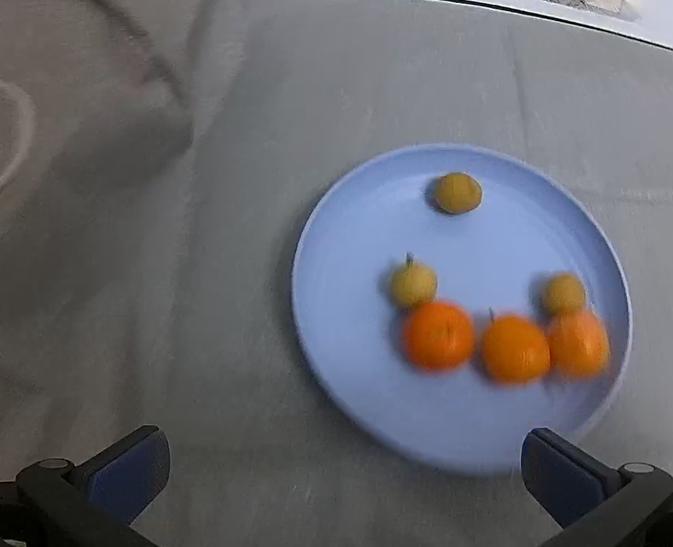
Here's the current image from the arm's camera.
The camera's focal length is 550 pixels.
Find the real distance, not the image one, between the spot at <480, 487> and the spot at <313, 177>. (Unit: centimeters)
~21.4 centimeters
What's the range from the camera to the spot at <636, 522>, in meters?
~0.068 meters
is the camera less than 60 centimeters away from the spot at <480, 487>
yes
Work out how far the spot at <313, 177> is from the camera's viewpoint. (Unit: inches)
~13.7 inches
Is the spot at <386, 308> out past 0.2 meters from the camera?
yes
